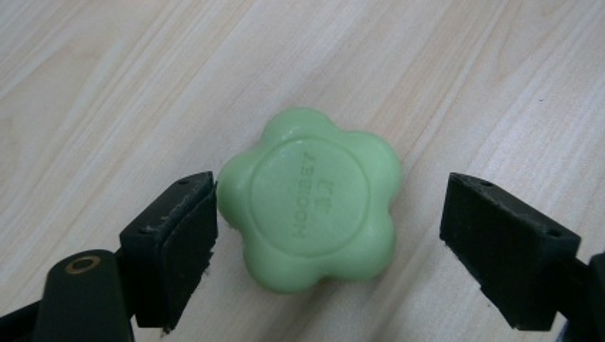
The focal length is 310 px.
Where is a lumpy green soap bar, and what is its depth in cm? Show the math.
Pixel: (307, 188)
Opposite edges: (295, 108), (326, 277)
Apparent size = √((326 - 295)² + (277 - 108)²) = 172 px
Actual size ≈ 5.7 cm
Distance = focal length × actual size / apparent size = 310 × 5.7 / 172 = 10.3 cm
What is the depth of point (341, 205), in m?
0.097
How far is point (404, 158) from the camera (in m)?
0.134
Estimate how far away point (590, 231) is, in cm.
12.3
